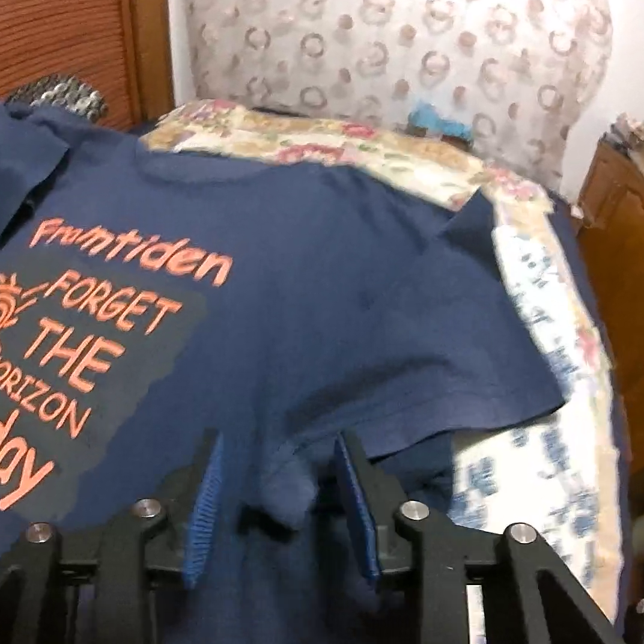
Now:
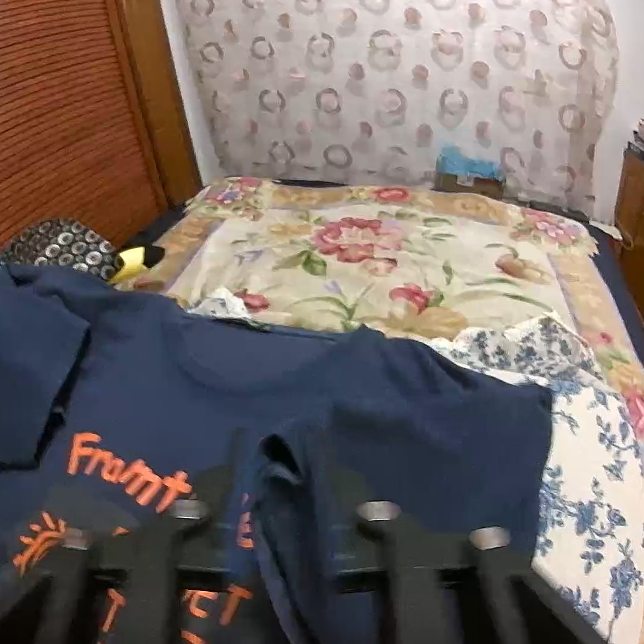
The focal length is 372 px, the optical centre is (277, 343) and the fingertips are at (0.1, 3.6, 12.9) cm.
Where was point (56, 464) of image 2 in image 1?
[19, 242]
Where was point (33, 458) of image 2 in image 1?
out of view
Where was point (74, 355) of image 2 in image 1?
[53, 167]
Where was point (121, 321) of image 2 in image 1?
[98, 150]
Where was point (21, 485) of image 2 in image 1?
out of view
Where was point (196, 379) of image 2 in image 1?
[161, 179]
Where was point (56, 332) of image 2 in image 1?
[40, 148]
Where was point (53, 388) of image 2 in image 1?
[30, 185]
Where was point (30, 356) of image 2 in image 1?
[15, 162]
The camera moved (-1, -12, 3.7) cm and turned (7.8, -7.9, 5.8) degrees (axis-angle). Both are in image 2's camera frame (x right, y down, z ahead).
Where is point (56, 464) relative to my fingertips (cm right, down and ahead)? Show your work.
Same point in image 1: (19, 242)
Lens distortion: too large to triangulate
Estimated depth ≈ 23.6 cm
Right of the camera ≈ -16.8 cm
Down from the camera ≈ 9.2 cm
Offset = (right, down, depth) − fingertips = (-16.8, 9.2, 23.6) − (0.1, 3.6, 12.9) = (-16.9, 5.6, 10.7) cm
Between the fingers? no
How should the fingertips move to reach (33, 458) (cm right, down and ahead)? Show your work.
Same point in image 1: out of view, so can't triangulate
Estimated depth ≈ 23.7 cm
Right of the camera ≈ -19.2 cm
Down from the camera ≈ 9.0 cm
Offset = (right, down, depth) − fingertips = (-19.2, 9.0, 23.7) − (0.1, 3.6, 12.9) = (-19.3, 5.4, 10.8) cm
Between the fingers? no
